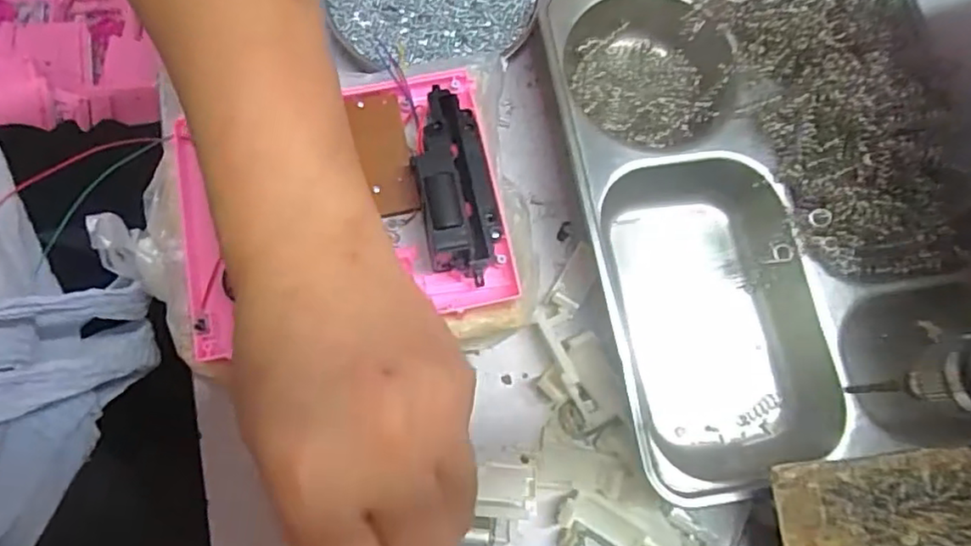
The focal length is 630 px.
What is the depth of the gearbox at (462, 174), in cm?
32.2
